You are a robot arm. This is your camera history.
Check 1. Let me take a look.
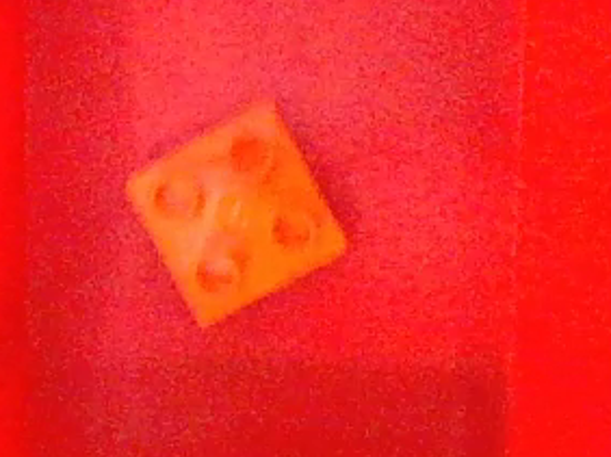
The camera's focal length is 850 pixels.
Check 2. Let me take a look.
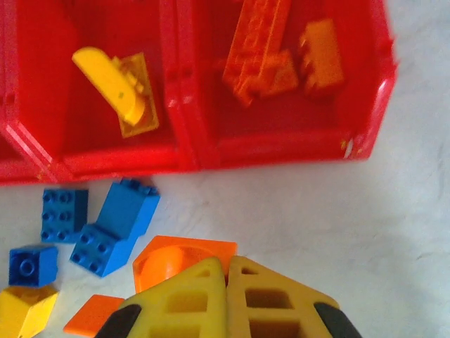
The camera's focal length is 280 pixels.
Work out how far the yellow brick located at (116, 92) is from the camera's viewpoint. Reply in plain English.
The yellow brick located at (116, 92) sits about 0.196 metres away.
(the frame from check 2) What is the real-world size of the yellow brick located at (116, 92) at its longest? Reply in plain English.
Looks like 0.066 metres.
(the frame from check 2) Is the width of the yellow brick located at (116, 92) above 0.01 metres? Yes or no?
Yes.
